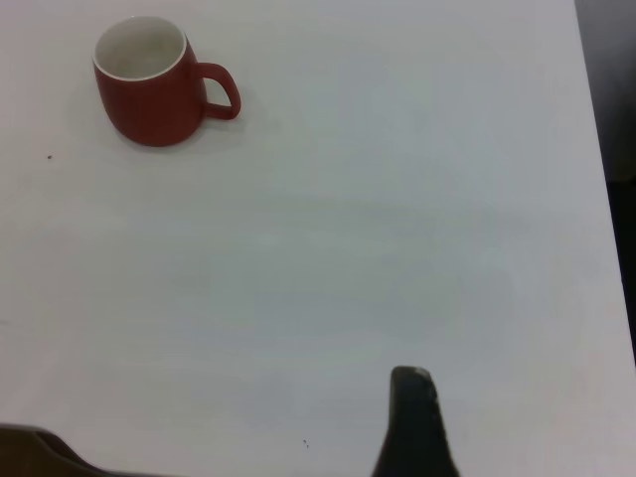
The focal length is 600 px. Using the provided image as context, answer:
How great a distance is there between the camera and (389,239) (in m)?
0.523

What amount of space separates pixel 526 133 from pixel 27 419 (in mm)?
492

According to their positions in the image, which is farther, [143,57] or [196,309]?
[143,57]

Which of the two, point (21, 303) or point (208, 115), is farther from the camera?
point (208, 115)

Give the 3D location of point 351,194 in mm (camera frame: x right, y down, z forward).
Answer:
(35, -45, 546)

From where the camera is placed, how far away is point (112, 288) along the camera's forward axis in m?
0.502

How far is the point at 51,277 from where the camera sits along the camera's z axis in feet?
1.664

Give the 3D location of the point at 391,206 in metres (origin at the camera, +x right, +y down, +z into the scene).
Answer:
(0.070, -0.033, 0.539)

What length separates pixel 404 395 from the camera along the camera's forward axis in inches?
4.32

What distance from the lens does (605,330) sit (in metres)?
0.483

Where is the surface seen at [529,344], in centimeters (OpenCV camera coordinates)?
(17.0, 7.9, 47.8)

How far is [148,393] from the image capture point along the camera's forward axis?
46.0cm

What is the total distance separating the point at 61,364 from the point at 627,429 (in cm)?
42.8

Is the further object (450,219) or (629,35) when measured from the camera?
(629,35)

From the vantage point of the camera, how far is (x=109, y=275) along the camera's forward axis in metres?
0.507

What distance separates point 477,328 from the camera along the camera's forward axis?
484 millimetres

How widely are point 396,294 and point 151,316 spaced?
200 millimetres

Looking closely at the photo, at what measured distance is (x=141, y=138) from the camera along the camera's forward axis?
0.560 meters

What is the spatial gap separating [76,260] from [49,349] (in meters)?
0.078

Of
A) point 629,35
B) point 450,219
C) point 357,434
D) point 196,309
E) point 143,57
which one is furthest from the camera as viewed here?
point 629,35

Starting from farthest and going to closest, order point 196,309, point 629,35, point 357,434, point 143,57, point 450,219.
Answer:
point 629,35
point 143,57
point 450,219
point 196,309
point 357,434

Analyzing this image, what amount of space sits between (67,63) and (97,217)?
0.193 meters

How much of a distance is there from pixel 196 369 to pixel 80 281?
0.127m
